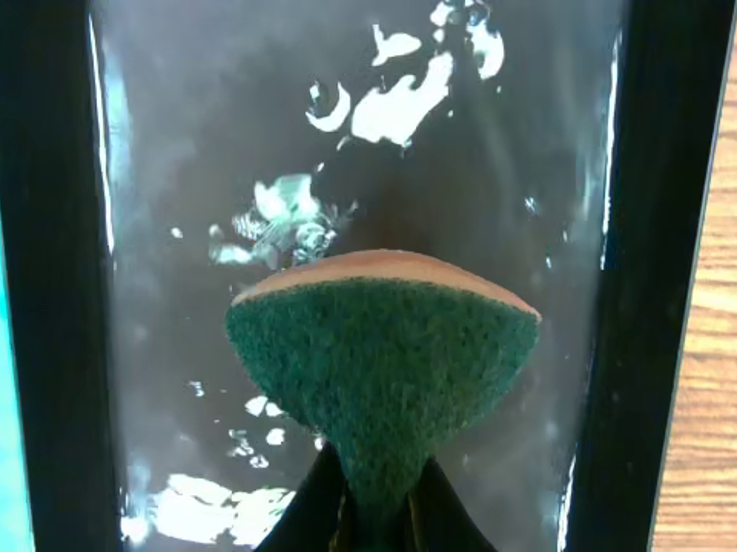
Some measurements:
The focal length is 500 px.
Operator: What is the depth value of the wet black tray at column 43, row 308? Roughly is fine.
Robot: 15 centimeters
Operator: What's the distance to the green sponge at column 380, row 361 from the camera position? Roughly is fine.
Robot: 8 centimeters
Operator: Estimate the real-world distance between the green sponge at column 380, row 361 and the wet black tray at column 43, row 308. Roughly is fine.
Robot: 12 centimeters
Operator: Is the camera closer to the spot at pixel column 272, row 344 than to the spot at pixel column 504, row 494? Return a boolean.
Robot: true
